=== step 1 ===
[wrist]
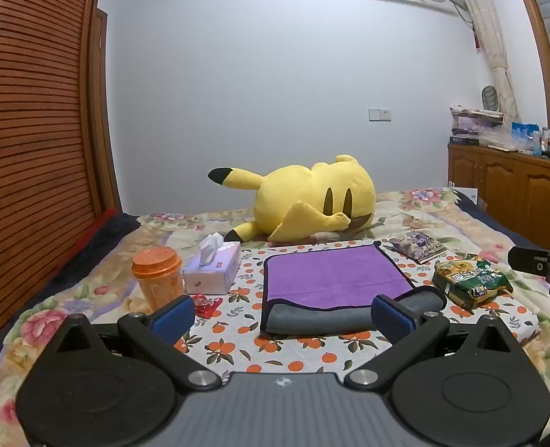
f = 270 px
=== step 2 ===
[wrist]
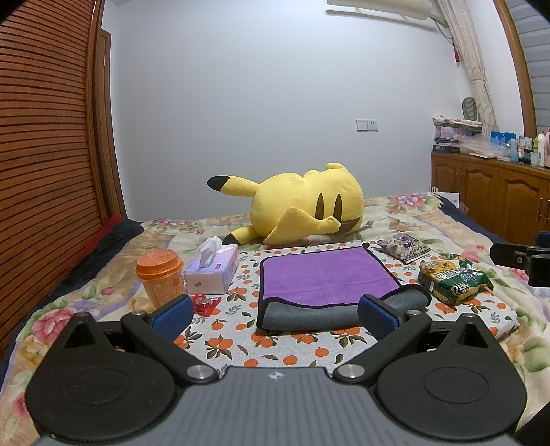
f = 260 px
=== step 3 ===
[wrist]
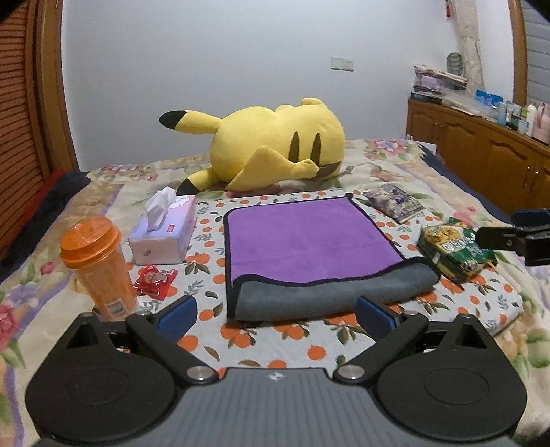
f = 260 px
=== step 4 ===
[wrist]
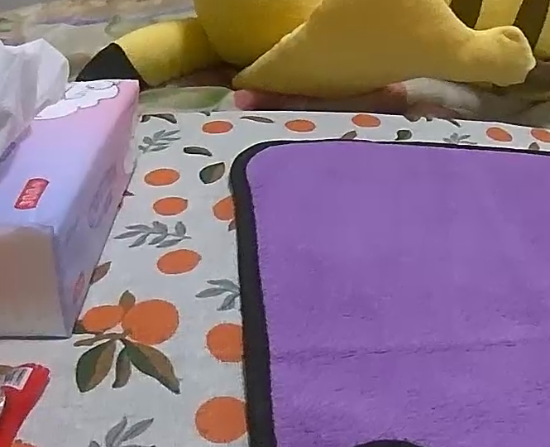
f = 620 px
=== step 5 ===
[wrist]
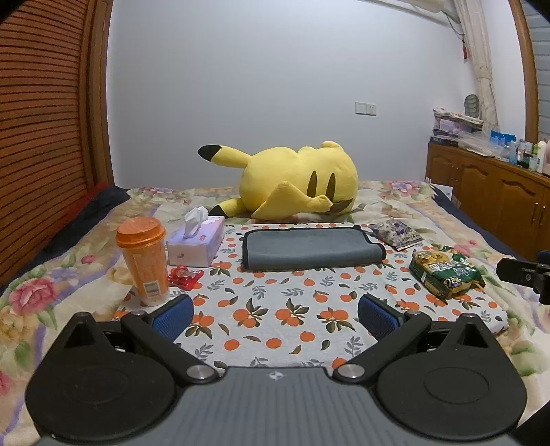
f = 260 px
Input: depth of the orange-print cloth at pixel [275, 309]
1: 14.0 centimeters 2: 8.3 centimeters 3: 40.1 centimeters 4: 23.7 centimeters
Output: 3
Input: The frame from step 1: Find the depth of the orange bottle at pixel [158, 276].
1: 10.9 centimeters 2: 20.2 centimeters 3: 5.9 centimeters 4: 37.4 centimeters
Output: 4
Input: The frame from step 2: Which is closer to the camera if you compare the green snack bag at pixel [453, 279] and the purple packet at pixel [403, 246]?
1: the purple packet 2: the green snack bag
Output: 2
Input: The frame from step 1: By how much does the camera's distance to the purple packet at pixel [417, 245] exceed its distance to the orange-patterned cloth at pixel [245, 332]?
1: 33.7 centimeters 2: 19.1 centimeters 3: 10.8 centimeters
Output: 2
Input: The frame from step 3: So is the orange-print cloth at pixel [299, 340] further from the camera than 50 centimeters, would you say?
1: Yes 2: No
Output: 2
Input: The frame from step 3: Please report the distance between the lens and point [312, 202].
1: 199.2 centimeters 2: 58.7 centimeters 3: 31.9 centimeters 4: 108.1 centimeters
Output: 2
